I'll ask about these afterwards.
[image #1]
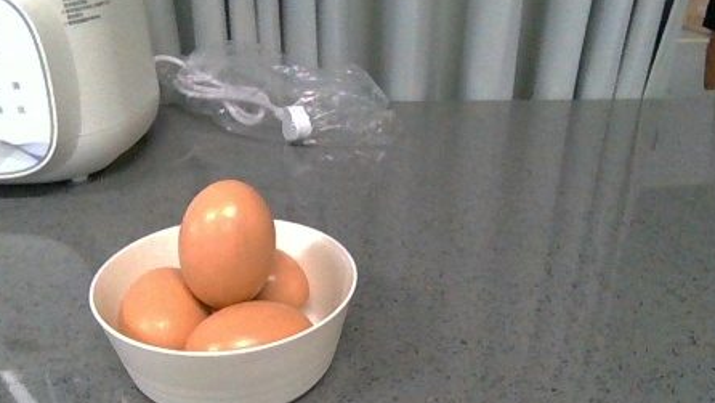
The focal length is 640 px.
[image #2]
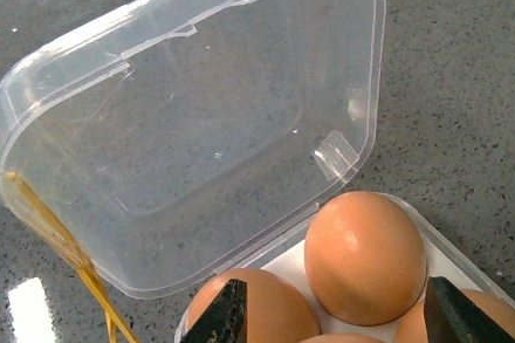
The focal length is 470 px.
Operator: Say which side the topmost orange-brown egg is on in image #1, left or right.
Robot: left
